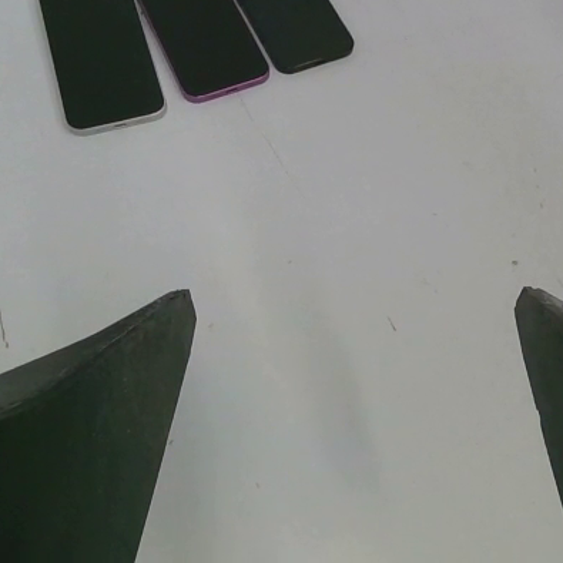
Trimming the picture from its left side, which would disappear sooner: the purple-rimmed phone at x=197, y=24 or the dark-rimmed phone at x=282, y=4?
the purple-rimmed phone
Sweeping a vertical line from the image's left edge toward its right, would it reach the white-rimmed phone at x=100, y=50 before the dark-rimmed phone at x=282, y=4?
yes
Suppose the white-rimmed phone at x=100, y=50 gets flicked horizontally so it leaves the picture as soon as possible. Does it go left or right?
left
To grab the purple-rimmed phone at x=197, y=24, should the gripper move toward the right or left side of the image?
left
